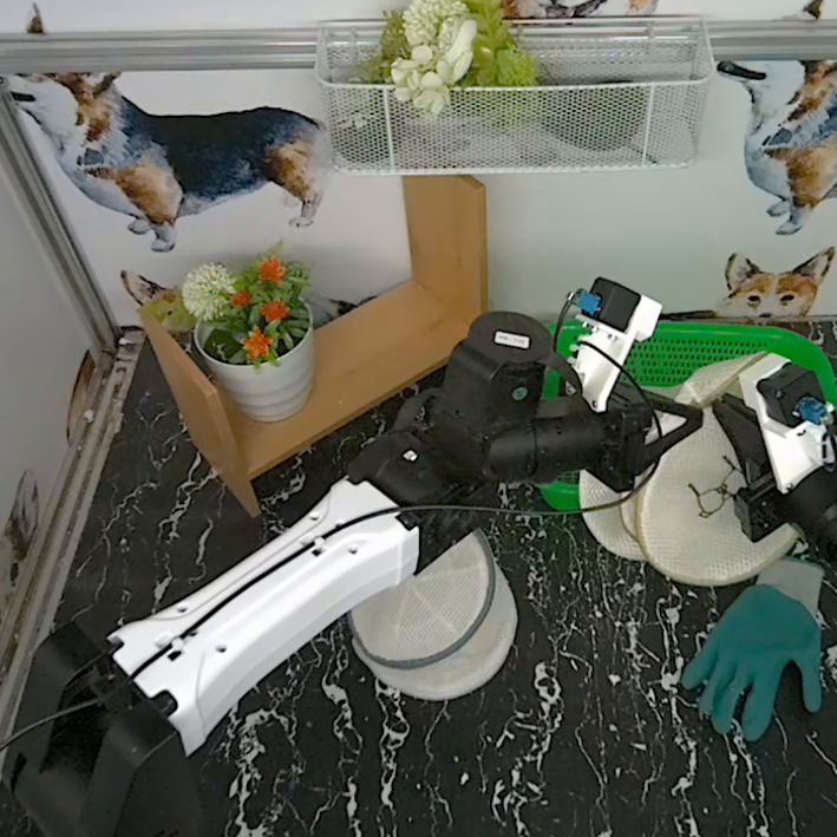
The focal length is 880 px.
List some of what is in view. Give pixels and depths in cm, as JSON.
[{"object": "artificial flower plant in pot", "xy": [253, 325], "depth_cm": 94.2}, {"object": "wooden shelf stand", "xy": [449, 250], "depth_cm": 106.0}, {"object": "teal rubber glove", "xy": [771, 626], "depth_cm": 95.2}, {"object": "artificial fern and white flowers", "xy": [443, 40], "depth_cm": 80.4}, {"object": "white plant pot", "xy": [278, 390], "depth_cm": 99.1}]
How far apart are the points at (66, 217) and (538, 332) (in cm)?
79.8
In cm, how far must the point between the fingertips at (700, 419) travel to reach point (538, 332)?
18.6
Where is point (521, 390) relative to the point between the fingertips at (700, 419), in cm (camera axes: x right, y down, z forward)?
-14.7, -2.2, -12.7
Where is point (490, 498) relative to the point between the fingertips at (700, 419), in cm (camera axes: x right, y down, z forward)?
-16.7, 5.1, -11.0
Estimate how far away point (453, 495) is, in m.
0.56
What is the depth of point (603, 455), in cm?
64.8
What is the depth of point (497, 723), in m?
0.89
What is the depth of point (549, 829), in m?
0.82
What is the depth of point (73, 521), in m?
1.07
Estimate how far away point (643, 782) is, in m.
0.85
